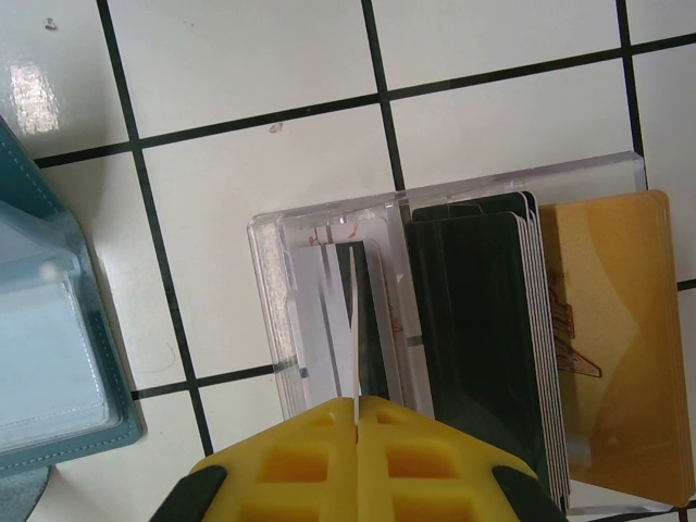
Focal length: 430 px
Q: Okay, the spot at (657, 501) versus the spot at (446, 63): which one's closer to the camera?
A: spot at (657, 501)
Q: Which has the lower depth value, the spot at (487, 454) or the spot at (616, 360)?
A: spot at (487, 454)
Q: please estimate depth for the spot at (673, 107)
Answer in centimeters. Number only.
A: 17.3
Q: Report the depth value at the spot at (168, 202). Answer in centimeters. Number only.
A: 17.1
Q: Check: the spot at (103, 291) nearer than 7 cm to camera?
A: No
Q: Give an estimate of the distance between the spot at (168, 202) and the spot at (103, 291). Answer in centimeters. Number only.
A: 4.5
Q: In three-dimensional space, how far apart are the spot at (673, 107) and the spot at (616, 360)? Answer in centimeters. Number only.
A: 12.0
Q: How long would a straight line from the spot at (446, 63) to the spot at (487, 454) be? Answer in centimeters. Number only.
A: 15.1
